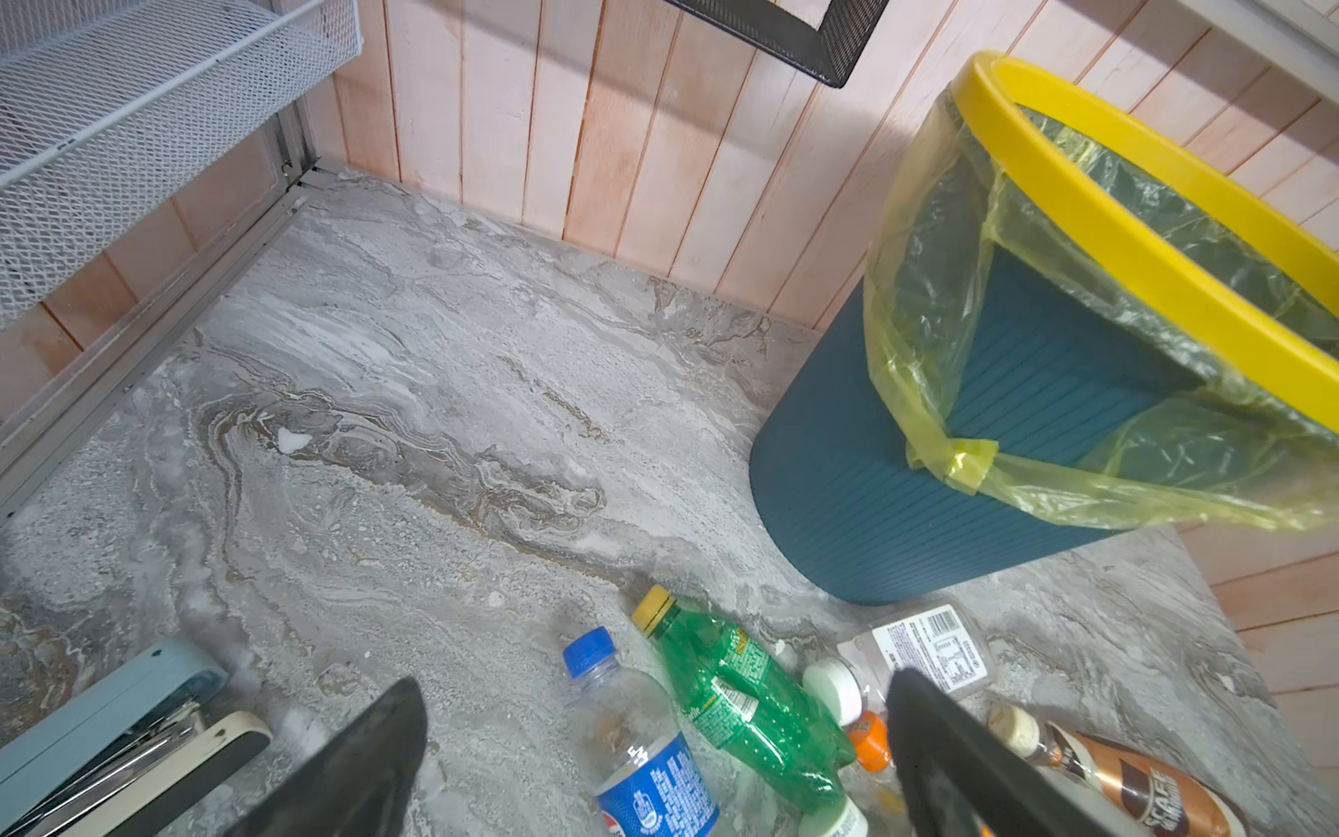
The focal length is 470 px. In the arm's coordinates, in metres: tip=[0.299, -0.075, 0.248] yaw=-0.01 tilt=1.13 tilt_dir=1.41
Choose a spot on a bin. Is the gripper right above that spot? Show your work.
Bin: pixel (1090, 306)
Going straight down, the gripper lands at: (528, 775)
Offset right in the picture ≈ 0.151 m
Offset up in the picture ≈ 0.116 m
Picture right, in the arm's axes = (cos(yaw), sin(yaw)) = (cos(-0.01), sin(-0.01)) = (1.000, -0.010)
Picture up, in the arm's axes = (-sin(yaw), cos(yaw)) = (0.010, 1.000)
Move = offset right · picture right + offset up · picture up = 0.151 · (1.000, -0.010) + 0.116 · (0.010, 1.000) = (0.152, 0.114) m
Target = tip + move = (0.299, -0.075) + (0.152, 0.114) = (0.451, 0.039) m
Length of the move = √(0.152² + 0.114²) = 0.190 m
Lined up (within 0.02 m)? 0.190 ≥ 0.02, so no
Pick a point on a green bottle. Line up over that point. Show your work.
Green bottle: pixel (760, 719)
Going straight down, the gripper lands at: (528, 775)
Offset right in the picture ≈ 0.131 m
Offset up in the picture ≈ 0.024 m
Picture right, in the arm's axes = (cos(yaw), sin(yaw)) = (cos(-0.01), sin(-0.01)) = (1.000, -0.010)
Picture up, in the arm's axes = (-sin(yaw), cos(yaw)) = (0.010, 1.000)
Move = offset right · picture right + offset up · picture up = 0.131 · (1.000, -0.010) + 0.024 · (0.010, 1.000) = (0.131, 0.023) m
Target = tip + move = (0.299, -0.075) + (0.131, 0.023) = (0.430, -0.052) m
Length of the move = √(0.131² + 0.023²) = 0.133 m
Already lined up (within 0.02 m)? 0.133 ≥ 0.02, so no
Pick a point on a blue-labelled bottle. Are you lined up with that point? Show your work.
Blue-labelled bottle: pixel (634, 759)
Going straight down, the gripper lands at: (528, 775)
Offset right in the picture ≈ 0.050 m
Offset up in the picture ≈ 0.003 m
Picture right, in the arm's axes = (cos(yaw), sin(yaw)) = (cos(-0.01), sin(-0.01)) = (1.000, -0.010)
Picture up, in the arm's axes = (-sin(yaw), cos(yaw)) = (0.010, 1.000)
Move = offset right · picture right + offset up · picture up = 0.050 · (1.000, -0.010) + 0.003 · (0.010, 1.000) = (0.050, 0.003) m
Target = tip + move = (0.299, -0.075) + (0.050, 0.003) = (0.349, -0.072) m
Length of the move = √(0.050² + 0.003²) = 0.050 m
Lined up (within 0.02 m)? 0.050 ≥ 0.02, so no
